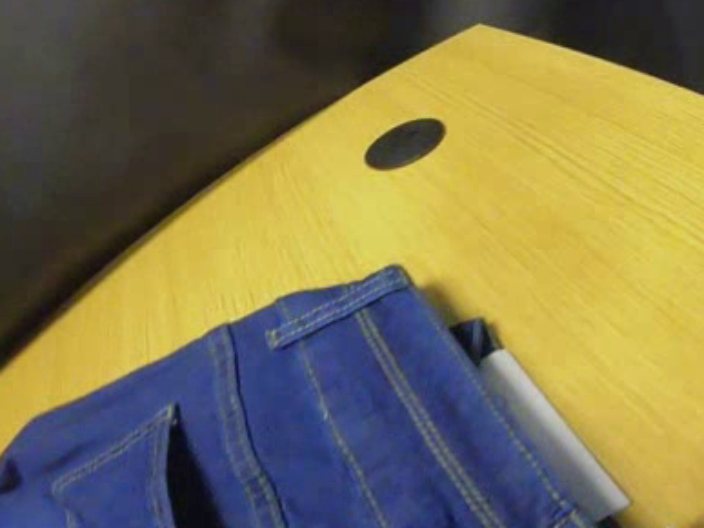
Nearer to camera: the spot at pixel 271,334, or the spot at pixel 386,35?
Should be the spot at pixel 271,334.
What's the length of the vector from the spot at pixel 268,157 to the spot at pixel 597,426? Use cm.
About 38.7 cm, straight-line.
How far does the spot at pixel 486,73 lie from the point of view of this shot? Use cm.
Maybe 42.5 cm.
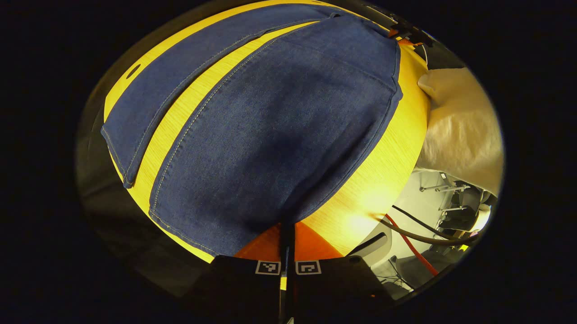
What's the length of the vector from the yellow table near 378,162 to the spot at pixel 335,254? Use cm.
About 12.6 cm, straight-line.
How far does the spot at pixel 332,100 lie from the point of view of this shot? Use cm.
Maybe 13.6 cm.
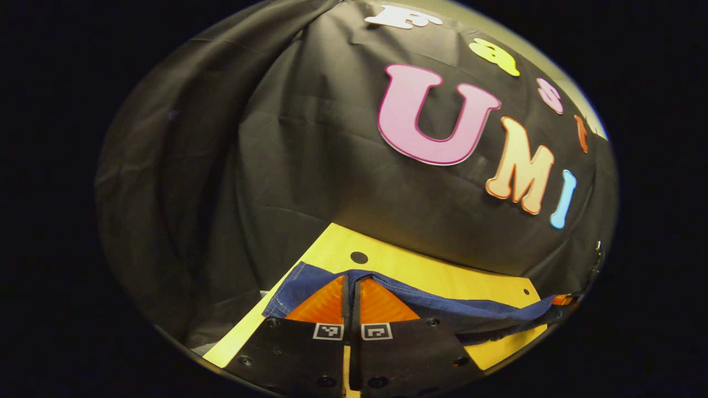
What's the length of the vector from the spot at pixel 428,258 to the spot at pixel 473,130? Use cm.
About 50.7 cm, straight-line.
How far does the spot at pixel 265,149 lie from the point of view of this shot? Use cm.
Maybe 56.1 cm.
